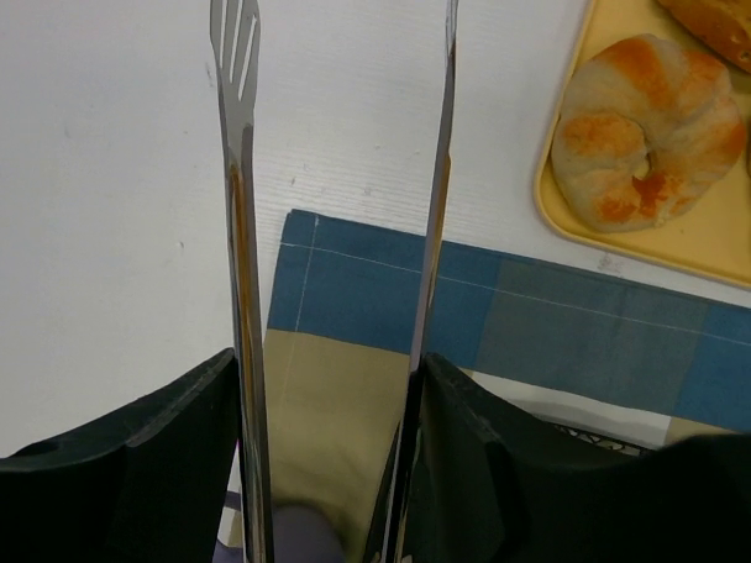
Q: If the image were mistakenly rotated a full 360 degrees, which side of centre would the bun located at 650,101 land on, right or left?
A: right
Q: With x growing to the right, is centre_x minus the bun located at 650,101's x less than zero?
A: yes
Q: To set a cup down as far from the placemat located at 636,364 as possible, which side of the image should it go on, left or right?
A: left
